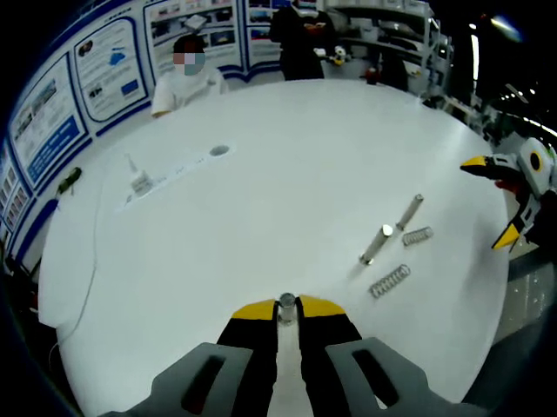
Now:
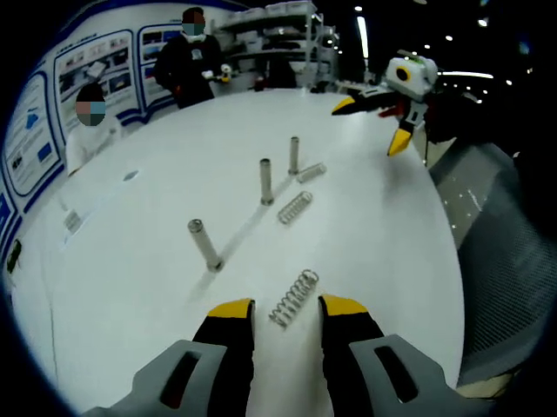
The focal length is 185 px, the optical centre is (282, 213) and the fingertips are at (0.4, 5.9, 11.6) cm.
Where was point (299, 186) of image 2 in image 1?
[402, 249]
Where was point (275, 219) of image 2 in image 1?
[367, 289]
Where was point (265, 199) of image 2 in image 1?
[366, 258]
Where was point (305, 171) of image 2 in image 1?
[412, 233]
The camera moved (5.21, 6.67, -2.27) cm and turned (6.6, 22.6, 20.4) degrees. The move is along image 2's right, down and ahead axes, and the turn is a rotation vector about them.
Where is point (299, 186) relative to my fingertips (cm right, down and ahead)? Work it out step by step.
In image 1: (402, 249)
Lens distortion: large, but it has little effect on this depth
With the camera's turn undone = (402, 249) rotated by (-6.6, -22.6, -20.4) degrees = (326, 237)
Shift in y = 237 - 186 = 51 px
Pixels from centre = 237 - 213 = 24 px
Depth = (focal length · move down - pixels from centre · move ahead) / shift = (185 · 6.67 - 24 · (-2.27)) / 51 = (1233.95 - (-54.48)) / 51 = 1288.43 / 51 = 25.3 cm
Right of the camera = (x - centre x) · depth / focal length = (299 - 282) · 25.3 / 185 = 2.3 cm
Down from the camera = (y - centre y) · depth / focal length = (186 - 213) · 25.3 / 185 = -3.7 cm
From the fingertips = (right, down, depth) - fingertips = (2.3, -3.7, 25.3) - (0.4, 5.9, 11.6) = (1.9, -9.6, 13.7) cm
Would the fingertips close on that exact spot? no
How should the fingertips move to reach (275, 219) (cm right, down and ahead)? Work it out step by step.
In image 1: (367, 289)
Lens distortion: large, but it has little effect on this depth
With the camera's turn undone = (367, 289) rotated by (-6.6, -22.6, -20.4) degrees = (314, 284)
Shift in y = 284 - 219 = 65 px
Pixels from centre = 284 - 213 = 71 px
Depth = (focal length · move down - pixels from centre · move ahead) / shift = (185 · 6.67 - 71 · (-2.27)) / 65 = (1233.95 - (-161.17)) / 65 = 1395.12 / 65 = 21.5 cm
Right of the camera = (x - centre x) · depth / focal length = (275 - 282) · 21.5 / 185 = -0.8 cm
Down from the camera = (y - centre y) · depth / focal length = (219 - 213) · 21.5 / 185 = 0.7 cm
From the fingertips = (right, down, depth) - fingertips = (-0.8, 0.7, 21.5) - (0.4, 5.9, 11.6) = (-1.2, -5.2, 9.9) cm
Would the fingertips close on that exact spot? no
